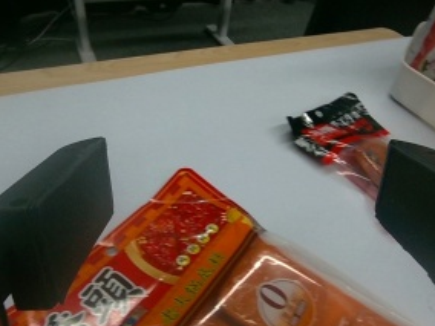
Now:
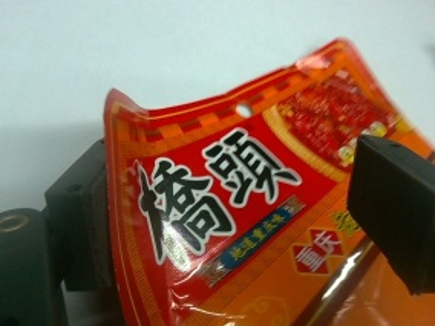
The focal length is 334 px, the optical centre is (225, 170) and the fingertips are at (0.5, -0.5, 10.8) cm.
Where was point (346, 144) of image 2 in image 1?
[184, 251]
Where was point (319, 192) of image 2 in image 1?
[158, 297]
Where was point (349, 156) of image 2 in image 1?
[184, 260]
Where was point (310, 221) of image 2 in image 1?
[147, 321]
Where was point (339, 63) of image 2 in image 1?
[184, 186]
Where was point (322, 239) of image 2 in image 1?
out of view
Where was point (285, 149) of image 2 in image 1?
[138, 271]
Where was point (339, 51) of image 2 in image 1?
[183, 176]
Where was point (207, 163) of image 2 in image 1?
[82, 301]
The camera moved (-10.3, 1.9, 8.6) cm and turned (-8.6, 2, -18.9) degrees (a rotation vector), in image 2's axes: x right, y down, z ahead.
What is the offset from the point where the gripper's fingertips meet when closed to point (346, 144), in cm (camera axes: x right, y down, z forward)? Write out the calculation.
Match in image 1: (184, 251)
Lens distortion: small
Corrected for the turn = (184, 251) rotated by (8.6, -2, 18.9) degrees = (158, 182)
Disparity in x = 158 - 346 = -188 px
Pixels from centre = 158 - 225 = -67 px
Depth = (focal length * move right - pixels from centre * move ahead) / disparity = (334 * (-10.3) - (-67) * 8.6) / (-188) = (-3440.2 - (-576.2)) / (-188) = -2864 / (-188) = 15.2 cm
Right of the camera = (x - centre x) * depth / focal length = (346 - 225) * 15.2 / 334 = 5.5 cm
Down from the camera = (y - centre y) * depth / focal length = (144 - 170) * 15.2 / 334 = -1.2 cm
From the fingertips = (right, down, depth) - fingertips = (5.5, -1.2, 15.2) - (0.5, -0.5, 10.8) = (5.0, -0.7, 4.4) cm
Is that point where the fingertips would close? no
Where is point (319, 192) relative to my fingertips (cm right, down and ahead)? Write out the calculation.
Match in image 1: (158, 297)
Lens distortion: small
Corrected for the turn = (158, 297) rotated by (8.6, -2, 18.9) degrees = (120, 215)
Disparity in x = 120 - 319 = -199 px
Pixels from centre = 120 - 225 = -105 px
Depth = (focal length * move right - pixels from centre * move ahead) / disparity = (334 * (-10.3) - (-105) * 8.6) / (-199) = (-3440.2 - (-903)) / (-199) = -2537.2 / (-199) = 12.7 cm
Right of the camera = (x - centre x) * depth / focal length = (319 - 225) * 12.7 / 334 = 3.6 cm
Down from the camera = (y - centre y) * depth / focal length = (192 - 170) * 12.7 / 334 = 0.8 cm
From the fingertips = (right, down, depth) - fingertips = (3.6, 0.8, 12.7) - (0.5, -0.5, 10.8) = (3.1, 1.3, 1.9) cm
Is that point where the fingertips would close? no
